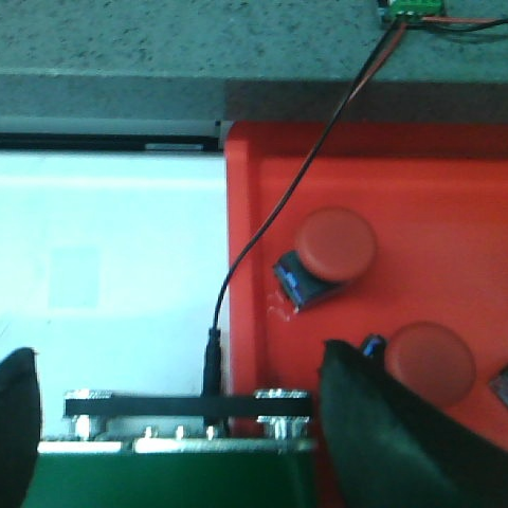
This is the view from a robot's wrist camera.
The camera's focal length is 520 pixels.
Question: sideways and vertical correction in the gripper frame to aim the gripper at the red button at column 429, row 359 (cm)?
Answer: right: 10.4, down: 5.6

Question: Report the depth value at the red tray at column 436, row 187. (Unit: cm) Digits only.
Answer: 33.5

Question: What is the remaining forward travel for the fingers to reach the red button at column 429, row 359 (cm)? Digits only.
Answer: 9.7

